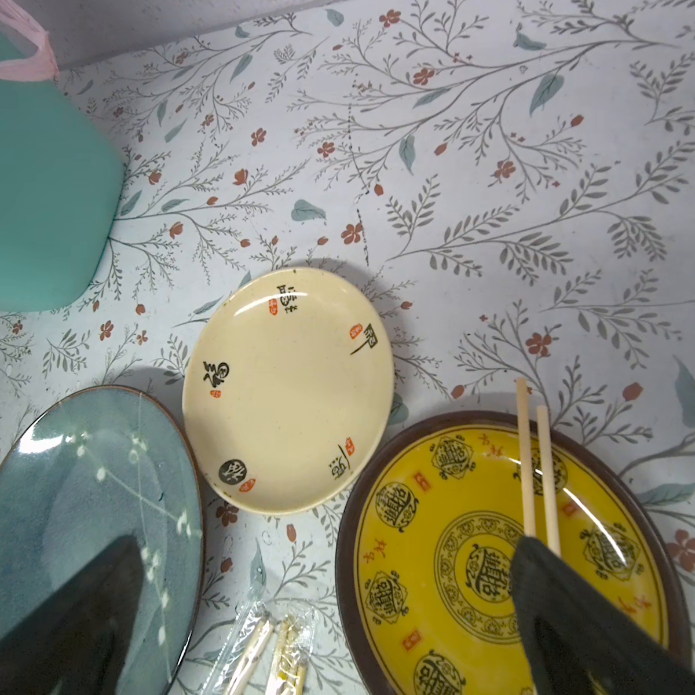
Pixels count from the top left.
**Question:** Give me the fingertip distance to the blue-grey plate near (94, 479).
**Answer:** 10.8 inches

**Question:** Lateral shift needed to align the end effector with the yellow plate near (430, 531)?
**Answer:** 2.2 inches to the right

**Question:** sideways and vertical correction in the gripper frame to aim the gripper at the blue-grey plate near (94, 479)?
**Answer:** 7.1 inches to the left, 5.2 inches down

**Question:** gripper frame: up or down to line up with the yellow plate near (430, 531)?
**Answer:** down

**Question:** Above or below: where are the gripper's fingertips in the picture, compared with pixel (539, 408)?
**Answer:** below

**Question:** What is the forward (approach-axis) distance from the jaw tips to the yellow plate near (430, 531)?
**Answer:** 3.3 inches

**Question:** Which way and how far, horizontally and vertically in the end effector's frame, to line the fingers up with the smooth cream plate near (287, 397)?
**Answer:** 1.2 inches to the left, 2.5 inches down

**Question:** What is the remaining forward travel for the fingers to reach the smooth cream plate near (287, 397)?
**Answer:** 6.3 inches

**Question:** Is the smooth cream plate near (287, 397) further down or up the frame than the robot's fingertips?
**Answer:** up

